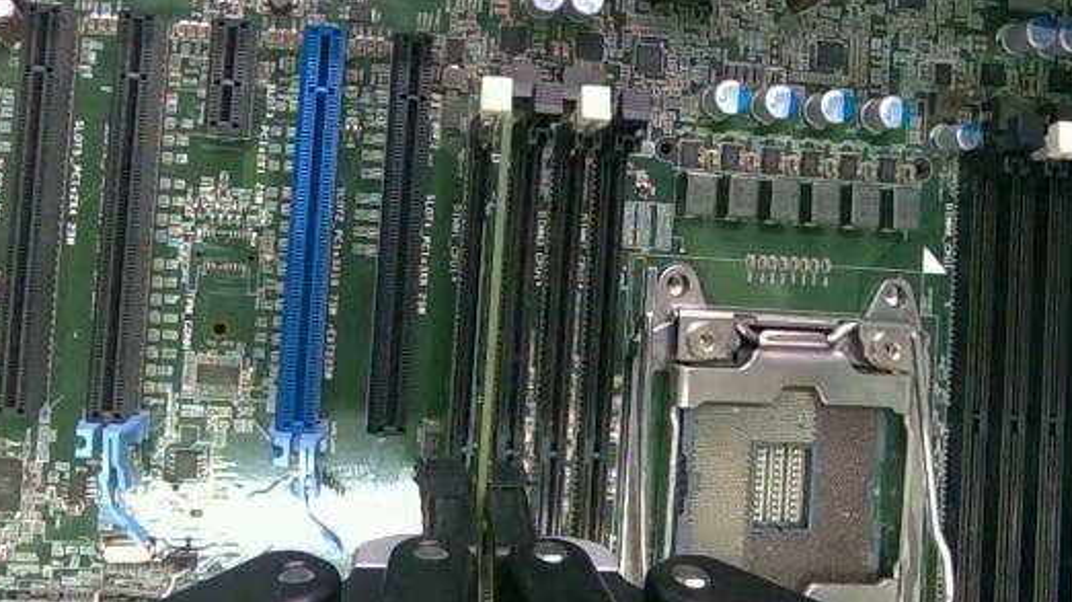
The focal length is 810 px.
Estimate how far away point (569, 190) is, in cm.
19.2
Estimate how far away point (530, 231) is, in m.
0.192
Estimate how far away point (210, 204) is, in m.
0.187
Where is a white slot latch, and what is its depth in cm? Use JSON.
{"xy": [491, 95], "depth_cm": 17.6}
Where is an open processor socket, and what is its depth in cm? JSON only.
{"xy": [787, 457], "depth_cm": 19.4}
